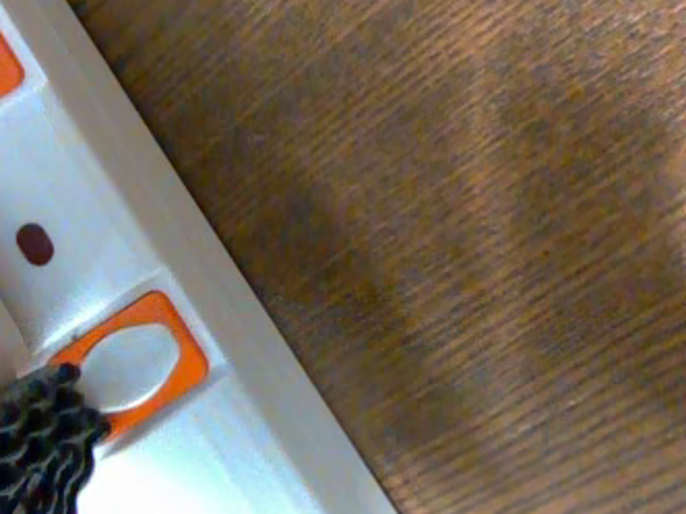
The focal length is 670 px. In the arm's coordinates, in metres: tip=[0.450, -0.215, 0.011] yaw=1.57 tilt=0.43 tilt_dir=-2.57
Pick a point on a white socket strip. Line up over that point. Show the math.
White socket strip: at (240, 461)
Spot straight below the gripper: (437, 358)
Error right in the picture ~ -0.025 m
Error up in the picture ~ -0.010 m
Picture right, in the arm's axes = (cos(yaw), sin(yaw)) = (cos(1.57), sin(1.57)) = (0.001, 1.000)
Picture up, in the arm's axes = (-sin(yaw), cos(yaw)) = (-1.000, 0.001)
Move = error right * picture right + error up * picture up = -0.025 * (0.001, 1.000) + (-0.010) * (-1.000, 0.001) = (0.010, -0.025) m
Goal = tip + move = (0.450, -0.215) + (0.010, -0.025) = (0.460, -0.240) m
Distance to move = sqrt(0.010**2 + (-0.025)**2) = 0.027 m
Lined up already (within 0.02 m)? 0.027 >= 0.02, so no
